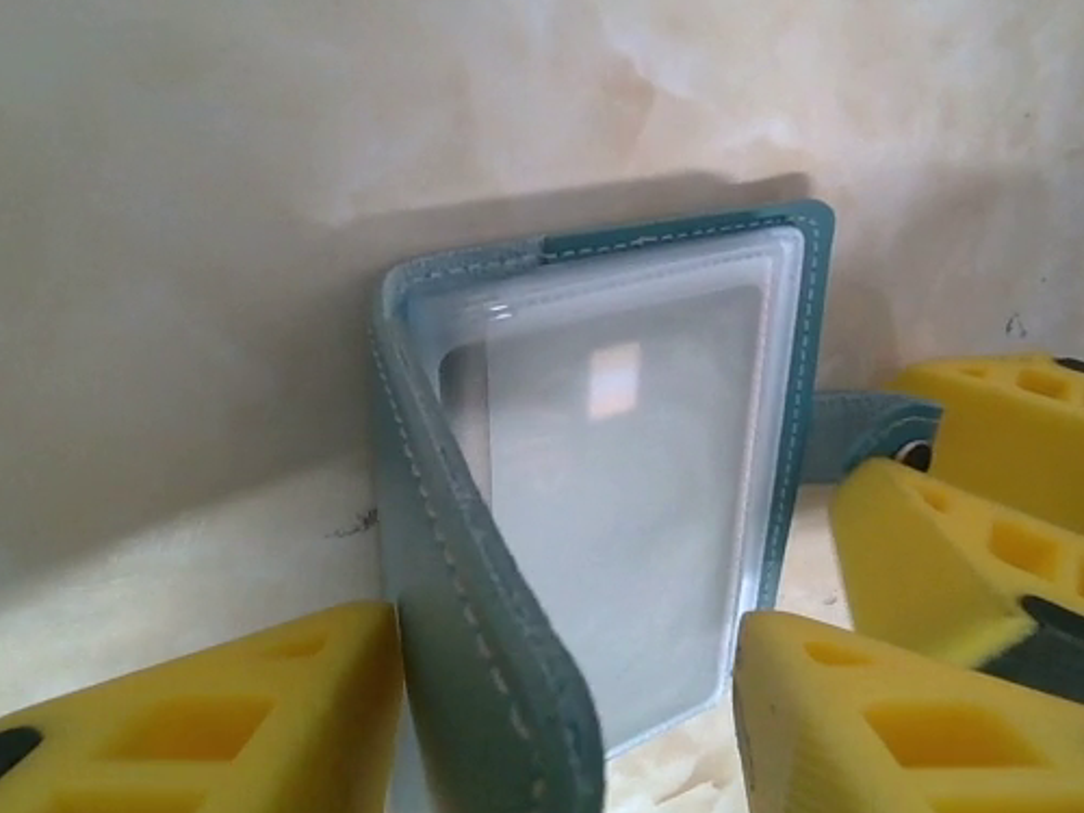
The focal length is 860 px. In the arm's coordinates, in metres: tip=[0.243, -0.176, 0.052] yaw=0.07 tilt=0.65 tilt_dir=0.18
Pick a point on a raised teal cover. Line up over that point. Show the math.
Raised teal cover: pixel (501, 677)
Going straight down, the gripper lands at: (402, 488)
Gap right in the picture: about -0.019 m (as if seen from straight overhead; perspective puts the point's pixel right of the landing spot)
Gap up in the picture: about 0.020 m (as if seen from straight overhead; perspective puts the point's pixel below the landing spot)
Picture right, in the arm's axes = (cos(yaw), sin(yaw)) = (cos(0.07), sin(0.07)) = (0.998, 0.070)
Picture up, in the arm's axes = (-sin(yaw), cos(yaw)) = (-0.070, 0.998)
Move = gap right * picture right + gap up * picture up = -0.019 * (0.998, 0.070) + 0.020 * (-0.070, 0.998) = (-0.020, 0.019) m
New position = tip + move = (0.243, -0.176) + (-0.020, 0.019) = (0.223, -0.157) m
Distance to move = sqrt((-0.020)^2 + 0.019^2) = 0.028 m
Lined up before moving (within 0.02 m)? 0.028 >= 0.02, so no
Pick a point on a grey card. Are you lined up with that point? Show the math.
Grey card: pixel (621, 482)
Going straight down, the gripper lands at: (402, 488)
Gap right in the picture: about 0.037 m
Gap up in the picture: about -0.011 m
Picture right, in the arm's axes = (cos(yaw), sin(yaw)) = (cos(0.07), sin(0.07)) = (0.998, 0.070)
Picture up, in the arm's axes = (-sin(yaw), cos(yaw)) = (-0.070, 0.998)
Move = gap right * picture right + gap up * picture up = 0.037 * (0.998, 0.070) + (-0.011) * (-0.070, 0.998) = (0.038, -0.008) m
New position = tip + move = (0.243, -0.176) + (0.038, -0.008) = (0.281, -0.184) m
Distance to move = sqrt(0.038^2 + (-0.008)^2) = 0.039 m
Lined up (within 0.02 m)? 0.039 >= 0.02, so no
